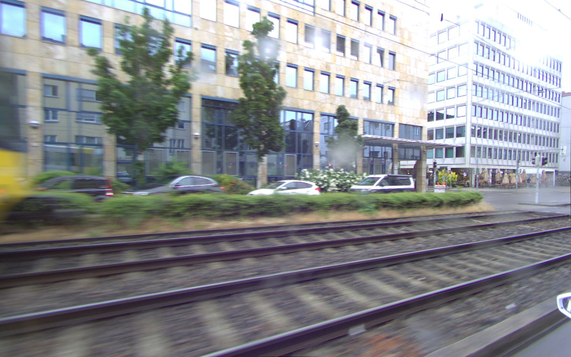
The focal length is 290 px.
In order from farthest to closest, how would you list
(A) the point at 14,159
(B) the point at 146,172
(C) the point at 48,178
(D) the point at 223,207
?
(B) the point at 146,172, (D) the point at 223,207, (C) the point at 48,178, (A) the point at 14,159

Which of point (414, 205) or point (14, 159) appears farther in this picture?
point (414, 205)

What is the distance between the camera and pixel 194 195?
8.23 meters

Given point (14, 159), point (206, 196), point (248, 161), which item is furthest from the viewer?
point (248, 161)

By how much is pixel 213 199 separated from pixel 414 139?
2402 cm

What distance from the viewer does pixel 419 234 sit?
27.2 feet

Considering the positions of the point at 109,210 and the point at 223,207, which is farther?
the point at 223,207

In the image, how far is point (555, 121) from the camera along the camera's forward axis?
67882 millimetres

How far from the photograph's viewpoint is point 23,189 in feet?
12.0

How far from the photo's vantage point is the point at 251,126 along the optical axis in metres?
18.4

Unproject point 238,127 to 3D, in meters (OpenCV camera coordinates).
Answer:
(-3.52, -3.66, 20.94)

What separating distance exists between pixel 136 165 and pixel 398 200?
41.5ft

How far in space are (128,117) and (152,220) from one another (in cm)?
894

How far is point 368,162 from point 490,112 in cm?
3892

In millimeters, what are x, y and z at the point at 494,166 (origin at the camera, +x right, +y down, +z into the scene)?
(36327, -2380, 51404)

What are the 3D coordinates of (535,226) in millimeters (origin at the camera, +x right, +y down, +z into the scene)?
(8663, 1549, 10236)

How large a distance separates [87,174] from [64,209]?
8967mm

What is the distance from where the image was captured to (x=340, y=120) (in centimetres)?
2049

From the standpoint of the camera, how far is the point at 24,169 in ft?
12.1

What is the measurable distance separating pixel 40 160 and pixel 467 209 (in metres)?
16.0

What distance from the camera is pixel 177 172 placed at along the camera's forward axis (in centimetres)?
1474

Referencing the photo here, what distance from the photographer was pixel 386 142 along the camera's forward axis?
29.1 metres

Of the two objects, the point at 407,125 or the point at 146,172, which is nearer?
the point at 146,172
